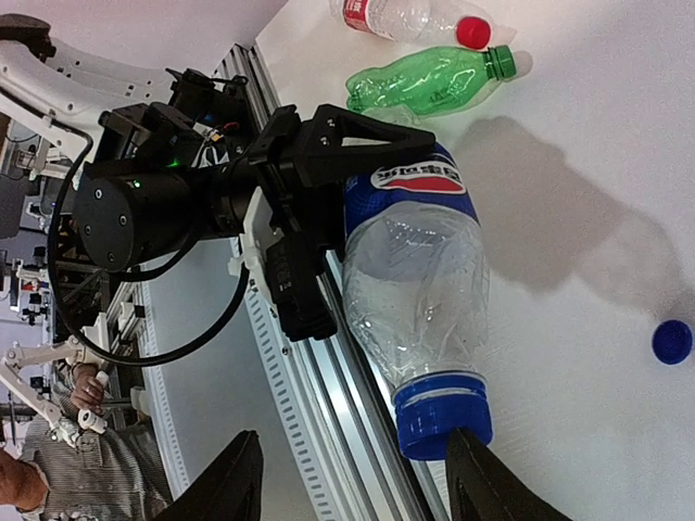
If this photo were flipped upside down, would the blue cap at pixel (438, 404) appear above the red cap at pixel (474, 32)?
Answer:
Yes.
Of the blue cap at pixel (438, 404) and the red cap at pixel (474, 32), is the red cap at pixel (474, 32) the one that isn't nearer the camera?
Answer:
Yes.
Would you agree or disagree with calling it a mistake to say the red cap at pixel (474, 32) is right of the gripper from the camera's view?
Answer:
Disagree.
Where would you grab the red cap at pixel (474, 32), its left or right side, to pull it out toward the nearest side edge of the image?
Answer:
Right.
